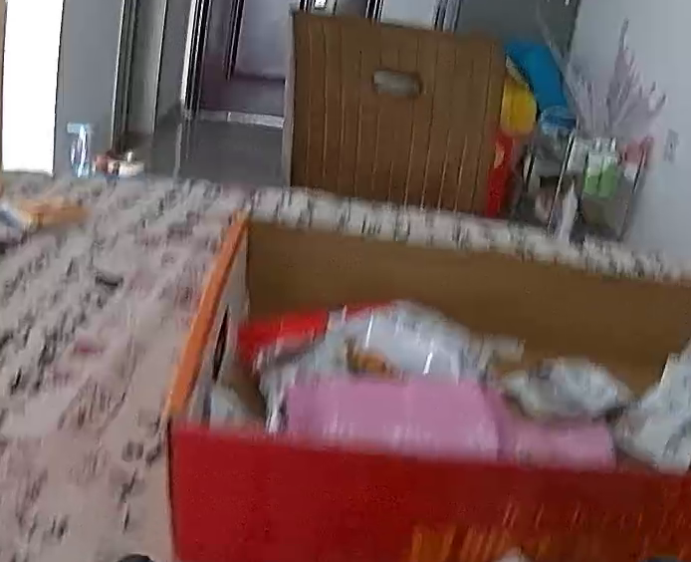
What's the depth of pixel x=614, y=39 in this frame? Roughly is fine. 2.48 meters
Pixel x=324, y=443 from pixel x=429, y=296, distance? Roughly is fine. 0.24 meters
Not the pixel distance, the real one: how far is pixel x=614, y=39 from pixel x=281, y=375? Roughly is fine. 2.53 meters
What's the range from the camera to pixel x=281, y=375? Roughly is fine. 0.35 meters
